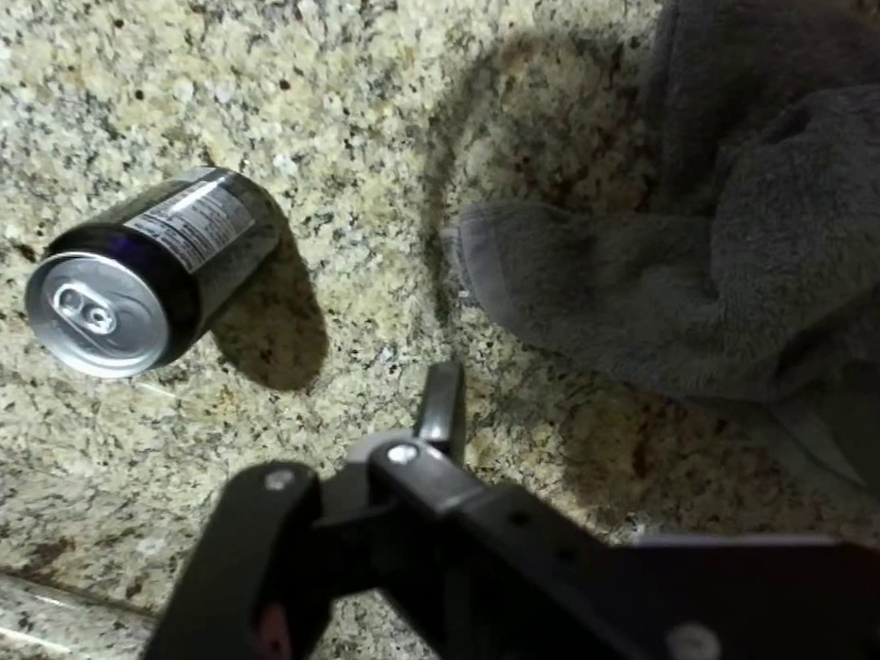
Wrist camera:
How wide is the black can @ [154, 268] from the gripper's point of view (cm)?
6.6 cm, roughly.
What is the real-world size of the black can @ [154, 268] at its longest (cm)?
Estimated 12.7 cm.
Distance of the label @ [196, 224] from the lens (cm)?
It's 29.7 cm away.
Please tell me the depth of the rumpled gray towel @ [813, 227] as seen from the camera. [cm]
Roughly 26.8 cm.
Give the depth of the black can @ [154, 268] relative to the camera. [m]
About 0.266 m.
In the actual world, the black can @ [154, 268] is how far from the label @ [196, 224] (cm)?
Estimated: 3.8 cm.
